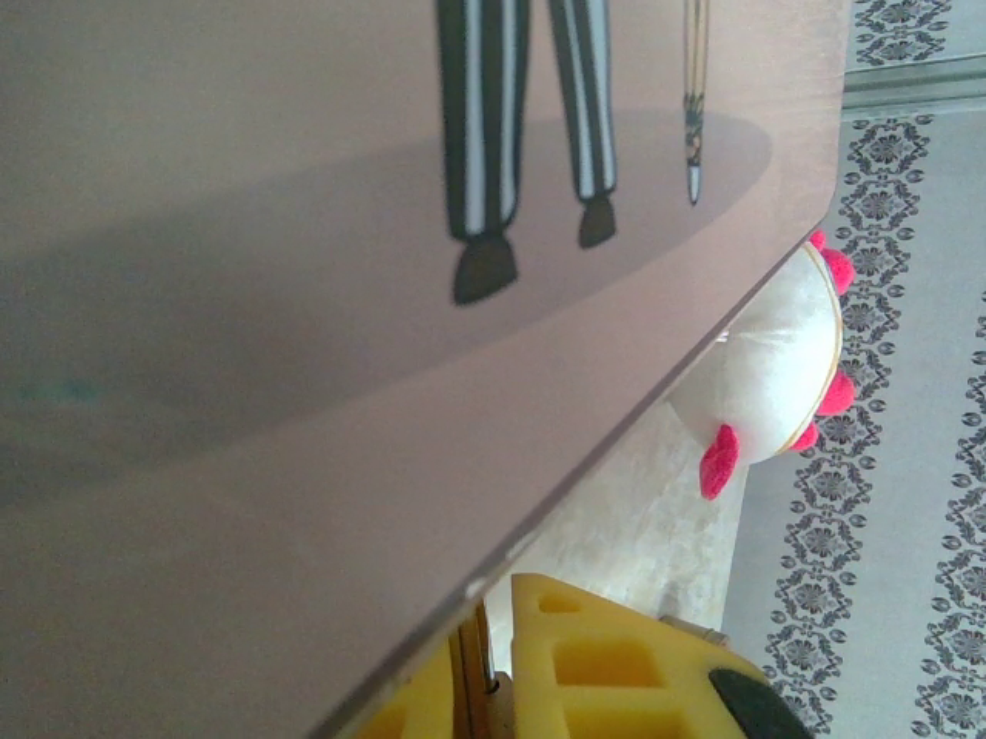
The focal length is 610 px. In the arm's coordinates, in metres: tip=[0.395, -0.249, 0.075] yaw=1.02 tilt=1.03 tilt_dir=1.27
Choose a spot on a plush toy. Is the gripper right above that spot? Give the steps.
Plush toy: pixel (751, 396)
Spot straight below the gripper: (243, 504)
Error right in the image ≈ 0.219 m
Error up in the image ≈ -0.019 m (measured parallel to the ground, though from here the point appears above the landing spot)
Image right, in the arm's axes = (cos(yaw), sin(yaw)) = (cos(1.02), sin(1.02)) = (0.523, 0.852)
Image up, in the arm's axes = (-sin(yaw), cos(yaw)) = (-0.852, 0.523)
Move = error right * image right + error up * image up = 0.219 * (0.523, 0.852) + (-0.019) * (-0.852, 0.523) = (0.131, 0.177) m
New position = tip + move = (0.395, -0.249) + (0.131, 0.177) = (0.526, -0.072) m
Length of the move = sqrt(0.131^2 + 0.177^2) = 0.220 m
Lined up (within 0.02 m)? 0.220 >= 0.02, so no
